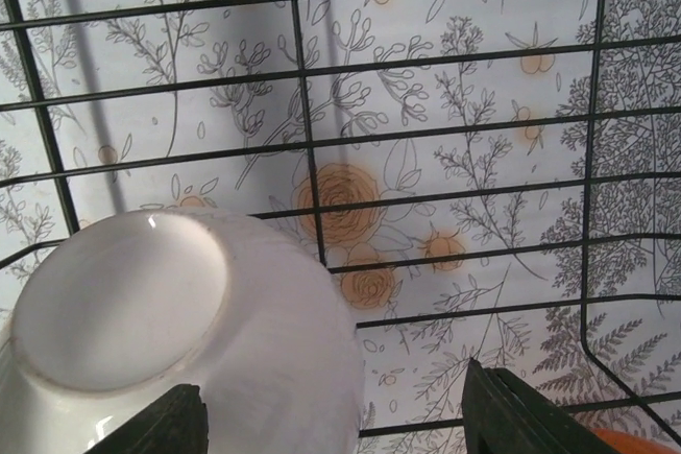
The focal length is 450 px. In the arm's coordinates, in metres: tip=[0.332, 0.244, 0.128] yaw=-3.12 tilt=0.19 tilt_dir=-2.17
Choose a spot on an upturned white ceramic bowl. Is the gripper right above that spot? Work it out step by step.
Upturned white ceramic bowl: pixel (141, 328)
Where the gripper would land: (323, 346)
Error right in the image ≈ -0.042 m
Error up in the image ≈ 0.015 m
Image right, in the arm's axes = (cos(yaw), sin(yaw)) = (cos(-3.12), sin(-3.12)) = (-1.000, -0.022)
Image up, in the arm's axes = (-sin(yaw), cos(yaw)) = (0.022, -1.000)
Move = error right × image right + error up × image up = -0.042 × (-1.000, -0.022) + 0.015 × (0.022, -1.000) = (0.042, -0.014) m
Goal = tip + move = (0.332, 0.244) + (0.042, -0.014) = (0.374, 0.230) m
Length of the move = √(0.042² + (-0.014)²) = 0.044 m
Lined up (within 0.02 m)? 0.044 ≥ 0.02, so no
